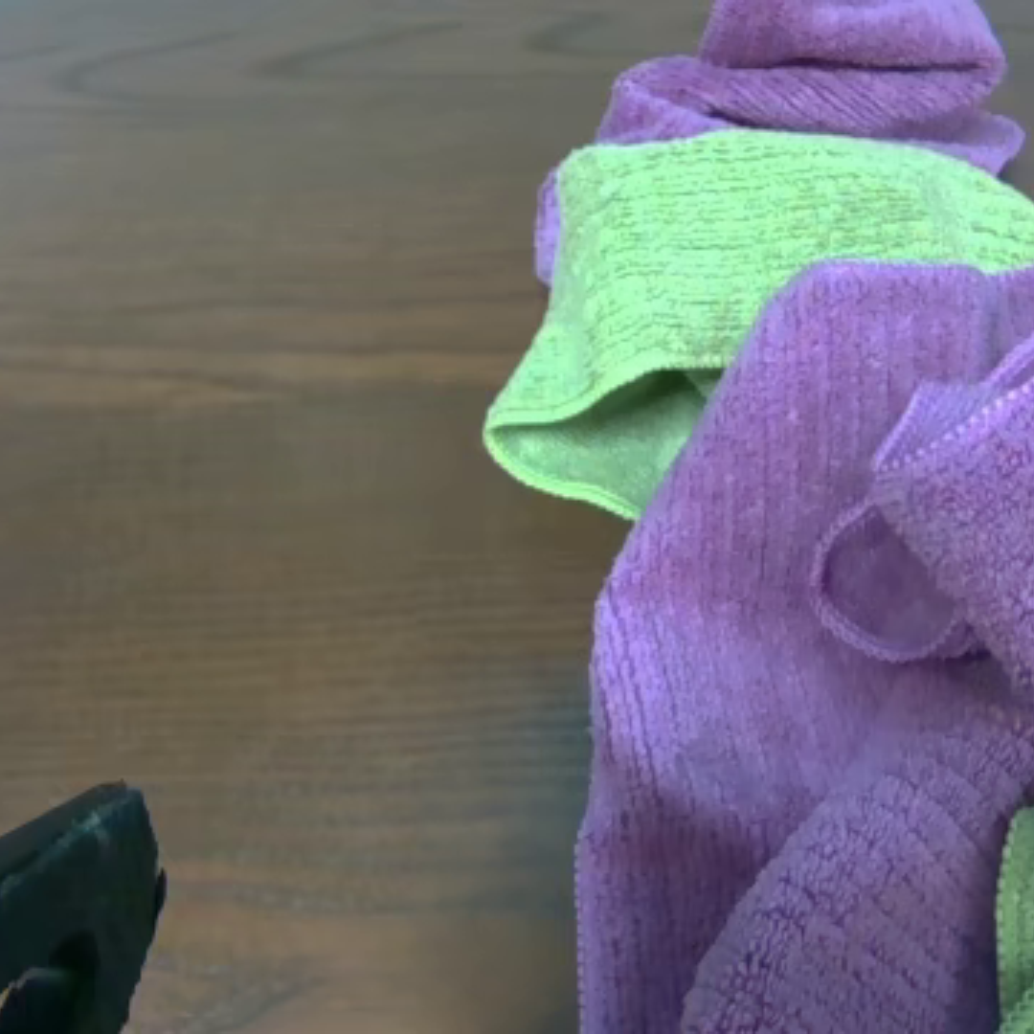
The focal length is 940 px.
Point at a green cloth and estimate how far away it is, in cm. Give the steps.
Position in the image: (705, 213)
Edge pixels: (494, 401), (916, 149)
Apparent size = √((916 − 494)² + (401 − 149)²) = 492 px
True size ≈ 14.9 cm
Depth = focal length × true size ÷ apparent size = 940 × 14.9 ÷ 492 = 28.5 cm
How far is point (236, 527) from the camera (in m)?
0.277
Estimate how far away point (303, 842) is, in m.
0.217
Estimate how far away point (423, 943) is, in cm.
20.2
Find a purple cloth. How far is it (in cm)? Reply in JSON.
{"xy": [960, 590], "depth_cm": 18.4}
